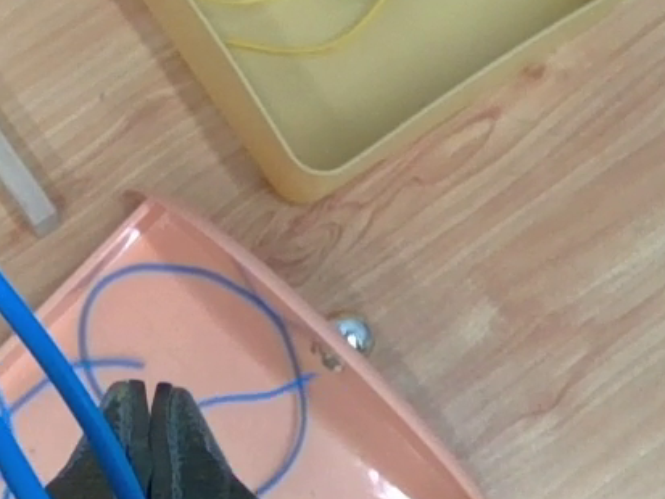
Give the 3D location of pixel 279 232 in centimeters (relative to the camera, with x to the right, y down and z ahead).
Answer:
(-2.5, -0.7, 45.7)

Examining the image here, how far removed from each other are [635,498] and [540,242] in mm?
115

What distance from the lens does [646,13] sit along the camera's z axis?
50.7 cm

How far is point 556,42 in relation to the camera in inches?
18.60

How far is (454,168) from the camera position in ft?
1.564

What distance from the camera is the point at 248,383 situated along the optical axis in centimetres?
43.9

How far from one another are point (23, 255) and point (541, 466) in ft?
0.778

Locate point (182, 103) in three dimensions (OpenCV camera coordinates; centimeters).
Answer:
(-6.8, -6.4, 46.2)

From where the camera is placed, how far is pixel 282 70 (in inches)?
18.56

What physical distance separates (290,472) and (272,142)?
0.446 feet

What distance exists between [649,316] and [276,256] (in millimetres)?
163

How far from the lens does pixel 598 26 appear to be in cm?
50.2

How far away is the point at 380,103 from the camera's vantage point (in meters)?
0.476

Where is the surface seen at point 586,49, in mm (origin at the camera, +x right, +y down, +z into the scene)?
(111, -90, 499)

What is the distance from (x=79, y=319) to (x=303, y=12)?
17.1 centimetres

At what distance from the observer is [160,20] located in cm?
45.7

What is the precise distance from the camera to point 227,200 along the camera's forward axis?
456mm
